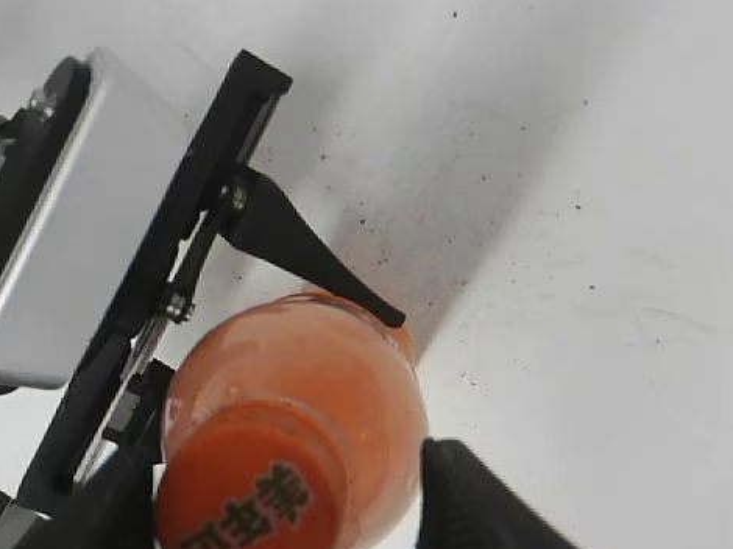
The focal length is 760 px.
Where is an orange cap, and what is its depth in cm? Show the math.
Location: (253, 487)
Opposite edges: (159, 490), (338, 518)
Span in the image = sqrt((338 - 159)**2 + (518 - 490)**2) = 181 px
Physical span ~ 2.7 cm
Depth = focal length * physical span / span in the image = 760 * 2.7 / 181 = 11.3 cm
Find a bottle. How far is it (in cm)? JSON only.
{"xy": [295, 426], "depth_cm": 11.7}
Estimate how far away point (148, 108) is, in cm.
15.7
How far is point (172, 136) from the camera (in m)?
0.161
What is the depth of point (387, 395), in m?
0.148
